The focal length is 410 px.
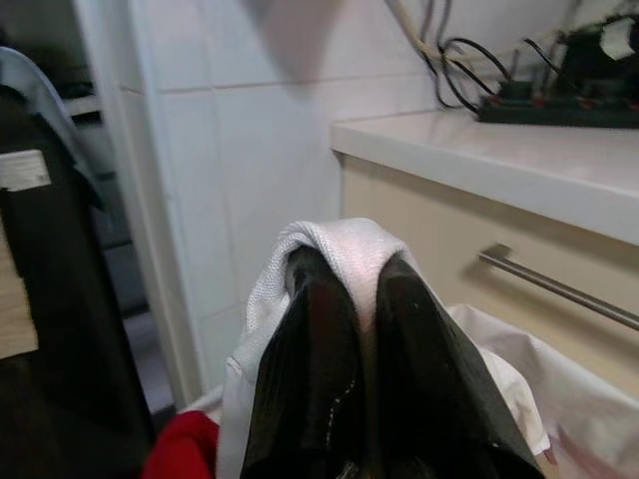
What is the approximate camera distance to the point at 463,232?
384 mm

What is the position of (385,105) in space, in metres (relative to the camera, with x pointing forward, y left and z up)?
(0.570, -0.092, 0.189)

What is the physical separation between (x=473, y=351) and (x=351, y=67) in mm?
509

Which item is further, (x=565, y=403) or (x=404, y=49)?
(x=404, y=49)

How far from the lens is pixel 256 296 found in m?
0.11

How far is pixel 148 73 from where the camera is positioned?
387 mm

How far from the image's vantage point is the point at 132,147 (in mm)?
402

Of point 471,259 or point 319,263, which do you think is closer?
point 319,263

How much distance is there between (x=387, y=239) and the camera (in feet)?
0.31

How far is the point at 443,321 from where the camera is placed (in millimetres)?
69

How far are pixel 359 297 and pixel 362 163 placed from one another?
0.42m

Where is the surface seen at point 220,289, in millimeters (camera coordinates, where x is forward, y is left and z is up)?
(513, 128, -66)

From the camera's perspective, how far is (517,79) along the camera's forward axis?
0.66 m

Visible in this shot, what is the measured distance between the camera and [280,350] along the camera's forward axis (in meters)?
0.07

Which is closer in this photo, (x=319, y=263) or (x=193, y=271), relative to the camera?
(x=319, y=263)

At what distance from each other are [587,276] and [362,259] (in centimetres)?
28.7

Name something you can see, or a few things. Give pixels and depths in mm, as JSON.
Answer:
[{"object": "white cloth", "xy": [334, 250], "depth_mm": 84}]
